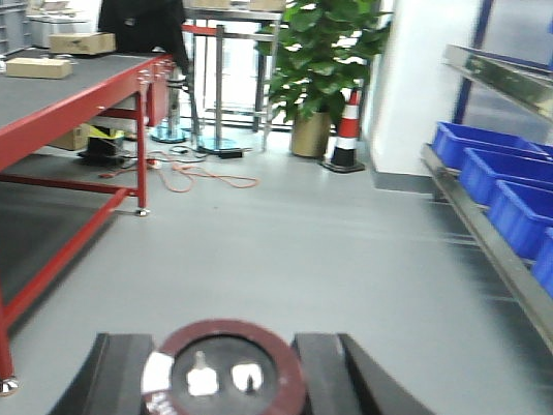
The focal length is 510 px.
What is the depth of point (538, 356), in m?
1.790
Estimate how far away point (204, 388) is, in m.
0.091
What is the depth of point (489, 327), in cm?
192.5
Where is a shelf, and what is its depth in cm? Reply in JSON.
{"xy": [496, 255], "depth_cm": 179.3}
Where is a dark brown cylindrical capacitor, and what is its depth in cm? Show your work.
Position in the image: (222, 388)
Endpoints: (142, 407), (305, 407)
Apparent size = 305 - 142 = 163 px
Real size ≈ 2.8 cm
Distance from the camera = focal length · real size / apparent size = 510 · 2.8 / 163 = 8.8 cm
